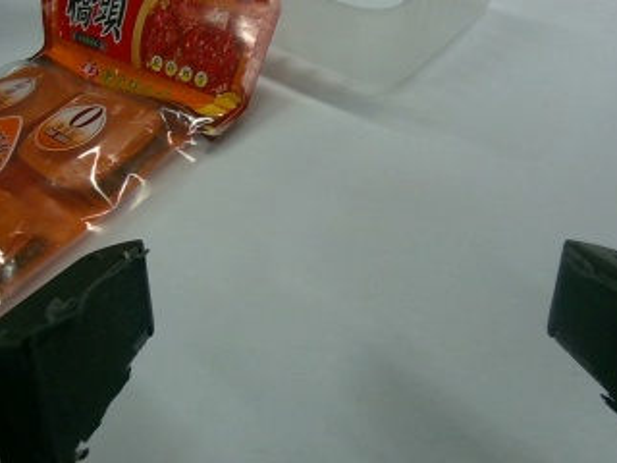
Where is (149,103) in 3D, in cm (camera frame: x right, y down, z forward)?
(-8.7, -7.1, 23.1)

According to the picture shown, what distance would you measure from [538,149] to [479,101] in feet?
0.147

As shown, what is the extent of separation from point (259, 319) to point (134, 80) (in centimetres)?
17.7

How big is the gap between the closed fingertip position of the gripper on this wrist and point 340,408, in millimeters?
64

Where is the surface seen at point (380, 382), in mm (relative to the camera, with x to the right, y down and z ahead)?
(26, 54, 148)

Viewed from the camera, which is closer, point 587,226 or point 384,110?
point 587,226

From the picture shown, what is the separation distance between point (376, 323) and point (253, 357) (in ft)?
0.160

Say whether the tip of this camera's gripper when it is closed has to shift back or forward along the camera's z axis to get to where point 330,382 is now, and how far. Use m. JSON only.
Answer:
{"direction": "forward", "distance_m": 0.038}

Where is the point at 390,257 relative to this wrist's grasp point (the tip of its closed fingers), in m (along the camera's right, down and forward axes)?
(0.025, 0.005, 0.066)

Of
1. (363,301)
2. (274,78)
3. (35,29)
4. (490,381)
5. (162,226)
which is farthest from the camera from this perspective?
(35,29)

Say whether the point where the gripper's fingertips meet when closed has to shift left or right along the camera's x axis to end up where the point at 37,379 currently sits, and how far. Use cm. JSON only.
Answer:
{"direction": "left", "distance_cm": 4.7}

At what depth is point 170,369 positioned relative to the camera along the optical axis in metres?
0.159

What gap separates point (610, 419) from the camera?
5.31 inches

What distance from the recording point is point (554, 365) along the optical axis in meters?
0.146

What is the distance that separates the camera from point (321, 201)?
0.658ft

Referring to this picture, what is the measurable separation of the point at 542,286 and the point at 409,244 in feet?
0.179

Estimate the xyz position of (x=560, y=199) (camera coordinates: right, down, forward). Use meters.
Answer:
(0.114, -0.014, 0.188)

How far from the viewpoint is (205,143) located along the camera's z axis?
23.5 cm

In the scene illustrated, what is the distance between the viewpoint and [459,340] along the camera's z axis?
6.10 inches

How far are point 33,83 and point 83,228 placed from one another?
11.7 cm

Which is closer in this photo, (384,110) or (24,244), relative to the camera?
(24,244)

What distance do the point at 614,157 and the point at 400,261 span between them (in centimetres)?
12.1

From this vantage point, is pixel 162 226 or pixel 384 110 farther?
pixel 384 110

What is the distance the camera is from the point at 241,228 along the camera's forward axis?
0.196 m

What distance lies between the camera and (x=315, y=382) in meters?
0.151

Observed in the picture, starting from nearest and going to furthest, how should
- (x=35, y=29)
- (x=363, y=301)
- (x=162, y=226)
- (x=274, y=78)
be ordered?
1. (x=363, y=301)
2. (x=162, y=226)
3. (x=274, y=78)
4. (x=35, y=29)

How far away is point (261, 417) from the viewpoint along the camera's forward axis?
0.145 metres
